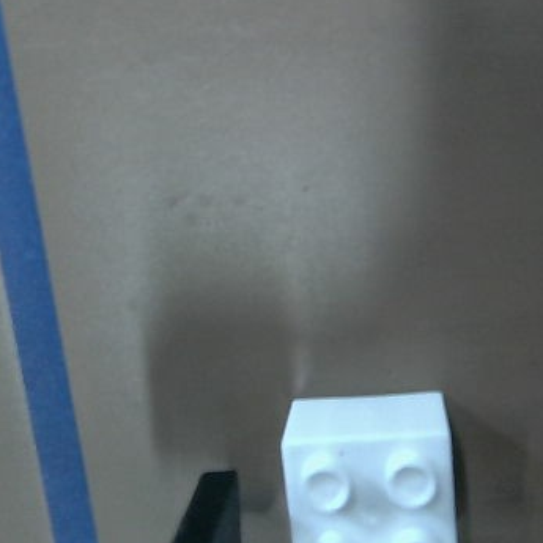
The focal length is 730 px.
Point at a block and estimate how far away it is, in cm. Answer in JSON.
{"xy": [367, 461], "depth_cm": 14.4}
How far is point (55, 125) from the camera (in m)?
0.150
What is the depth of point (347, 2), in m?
0.144
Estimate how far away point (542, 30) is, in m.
0.143
